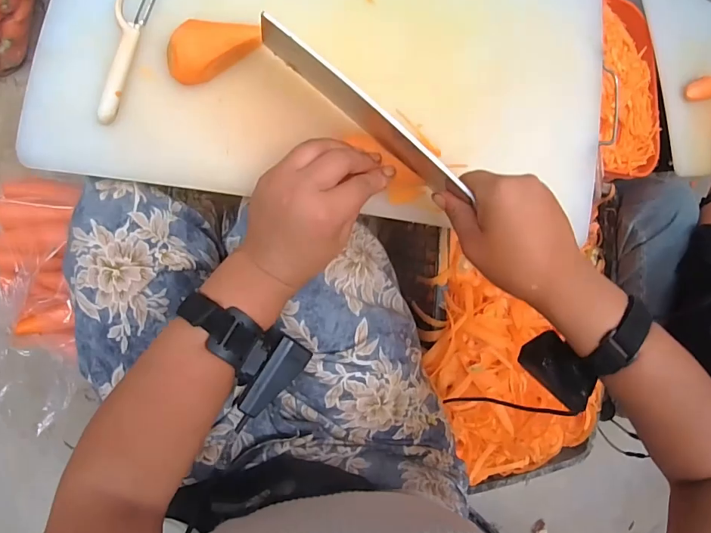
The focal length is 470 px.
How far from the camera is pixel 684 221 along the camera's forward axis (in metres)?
0.57

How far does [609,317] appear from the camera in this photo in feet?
0.93

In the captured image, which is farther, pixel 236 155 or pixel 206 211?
pixel 206 211

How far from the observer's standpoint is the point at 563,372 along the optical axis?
0.30m

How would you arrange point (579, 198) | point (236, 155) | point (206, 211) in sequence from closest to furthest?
point (236, 155) → point (579, 198) → point (206, 211)

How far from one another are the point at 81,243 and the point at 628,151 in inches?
27.51

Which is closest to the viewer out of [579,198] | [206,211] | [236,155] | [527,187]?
[527,187]

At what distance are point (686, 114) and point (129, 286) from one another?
82.3 cm

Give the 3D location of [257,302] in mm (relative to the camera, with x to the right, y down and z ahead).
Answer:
(-68, 25, 320)

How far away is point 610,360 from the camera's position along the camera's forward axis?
0.27 meters

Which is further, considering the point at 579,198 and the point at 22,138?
the point at 579,198

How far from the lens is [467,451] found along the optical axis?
25.02 inches

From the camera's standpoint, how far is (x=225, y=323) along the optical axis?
306 mm

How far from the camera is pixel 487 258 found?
0.30 metres

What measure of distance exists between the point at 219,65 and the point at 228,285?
0.17 m

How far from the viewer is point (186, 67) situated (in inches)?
11.95

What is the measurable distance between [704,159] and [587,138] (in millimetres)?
400

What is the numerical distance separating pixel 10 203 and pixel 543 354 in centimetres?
66.1

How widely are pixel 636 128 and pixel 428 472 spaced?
543 millimetres

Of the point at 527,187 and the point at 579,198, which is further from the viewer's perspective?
the point at 579,198

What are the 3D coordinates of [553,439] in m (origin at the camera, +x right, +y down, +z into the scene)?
(0.320, 0.282, 0.669)

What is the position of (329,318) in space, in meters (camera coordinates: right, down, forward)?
(-0.022, 0.044, 0.393)

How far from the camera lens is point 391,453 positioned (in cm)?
42.4
